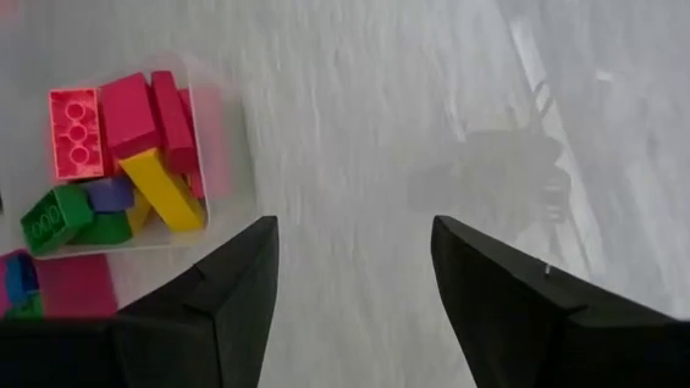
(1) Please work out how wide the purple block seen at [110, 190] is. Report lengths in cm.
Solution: I'd estimate 2.4 cm.
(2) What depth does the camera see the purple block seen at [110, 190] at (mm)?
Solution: The depth is 286 mm.
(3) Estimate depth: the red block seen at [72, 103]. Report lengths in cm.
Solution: 28.9 cm from the camera.
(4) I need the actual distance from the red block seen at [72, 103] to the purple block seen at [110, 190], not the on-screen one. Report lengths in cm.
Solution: It comes to 7.0 cm.
